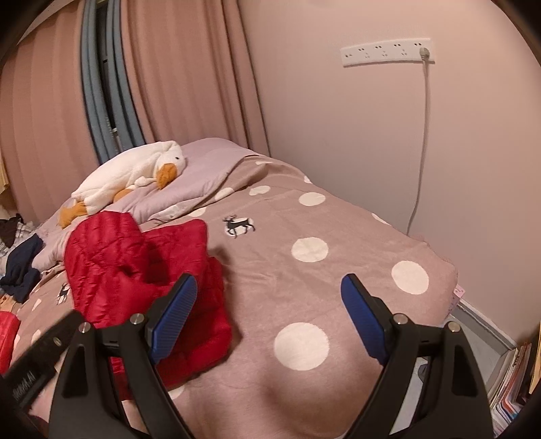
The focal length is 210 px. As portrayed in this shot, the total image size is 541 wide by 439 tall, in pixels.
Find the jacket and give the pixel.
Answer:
(135, 270)

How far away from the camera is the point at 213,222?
48.3 centimetres

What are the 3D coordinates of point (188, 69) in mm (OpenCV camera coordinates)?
(-520, -960, 981)

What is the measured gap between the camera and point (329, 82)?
2.345 ft

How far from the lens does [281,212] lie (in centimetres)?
46.2

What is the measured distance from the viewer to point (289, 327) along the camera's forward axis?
0.762 ft

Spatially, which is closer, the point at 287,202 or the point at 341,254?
the point at 341,254

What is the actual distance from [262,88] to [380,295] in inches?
54.21

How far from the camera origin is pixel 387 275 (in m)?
0.260

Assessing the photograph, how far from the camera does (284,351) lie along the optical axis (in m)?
0.205

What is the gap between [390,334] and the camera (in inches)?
2.40

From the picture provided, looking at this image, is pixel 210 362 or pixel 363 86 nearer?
pixel 210 362

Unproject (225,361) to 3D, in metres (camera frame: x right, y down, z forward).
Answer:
(-0.054, 0.170, 0.202)

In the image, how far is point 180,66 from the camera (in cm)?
94.9

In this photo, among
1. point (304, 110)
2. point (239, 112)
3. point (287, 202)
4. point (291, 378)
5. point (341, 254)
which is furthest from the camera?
point (239, 112)

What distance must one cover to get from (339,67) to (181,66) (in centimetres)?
97.5

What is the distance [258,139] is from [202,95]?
0.517 meters

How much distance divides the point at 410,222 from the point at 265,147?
3.667 feet
